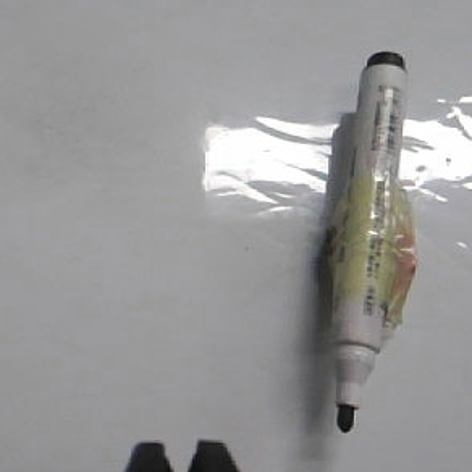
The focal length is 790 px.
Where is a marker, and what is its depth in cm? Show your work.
Pixel: (370, 228)
Endpoints: (372, 55), (372, 369)
Span in pixels = 369 − 55 = 314 px
True span ≈ 10.6 cm
Depth = focal length × true span ÷ span in pixels = 790 × 10.6 ÷ 314 = 26.7 cm
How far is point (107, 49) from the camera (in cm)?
29.1
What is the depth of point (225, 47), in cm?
29.5
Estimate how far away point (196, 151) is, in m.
0.281
